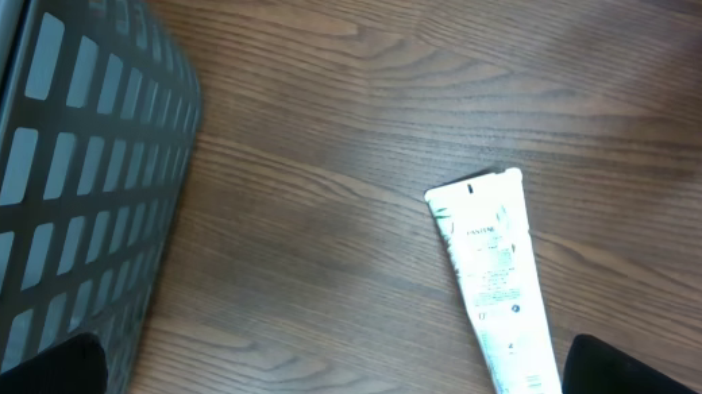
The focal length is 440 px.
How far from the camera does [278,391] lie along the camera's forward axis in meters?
0.383

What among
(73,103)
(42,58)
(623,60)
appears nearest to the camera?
(42,58)

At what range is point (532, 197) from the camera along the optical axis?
0.374 metres

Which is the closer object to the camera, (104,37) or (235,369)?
(104,37)

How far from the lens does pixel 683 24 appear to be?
368mm

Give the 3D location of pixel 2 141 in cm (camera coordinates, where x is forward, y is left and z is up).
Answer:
(12.1, 10.1, 1.6)

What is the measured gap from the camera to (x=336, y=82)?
1.208 ft

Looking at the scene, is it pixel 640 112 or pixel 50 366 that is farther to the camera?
pixel 640 112

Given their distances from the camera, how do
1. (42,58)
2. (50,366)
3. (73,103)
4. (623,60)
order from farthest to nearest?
(623,60), (73,103), (42,58), (50,366)

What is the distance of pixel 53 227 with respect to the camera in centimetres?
16.7

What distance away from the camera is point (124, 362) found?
0.329 meters

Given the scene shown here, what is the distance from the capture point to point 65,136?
0.158 metres

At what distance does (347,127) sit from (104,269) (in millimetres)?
216

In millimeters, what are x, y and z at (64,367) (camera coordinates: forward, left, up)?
(79, 55, -32)

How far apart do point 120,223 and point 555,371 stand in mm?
327

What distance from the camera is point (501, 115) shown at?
370 millimetres

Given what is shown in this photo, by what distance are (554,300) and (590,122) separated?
0.152 metres

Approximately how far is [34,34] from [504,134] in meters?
0.330

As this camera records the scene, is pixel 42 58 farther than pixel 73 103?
No

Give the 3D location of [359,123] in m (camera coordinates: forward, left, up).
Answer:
(0.370, -0.007, 0.061)

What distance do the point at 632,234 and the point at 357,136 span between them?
244 millimetres

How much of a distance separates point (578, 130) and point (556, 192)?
0.054 m

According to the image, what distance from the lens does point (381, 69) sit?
368mm
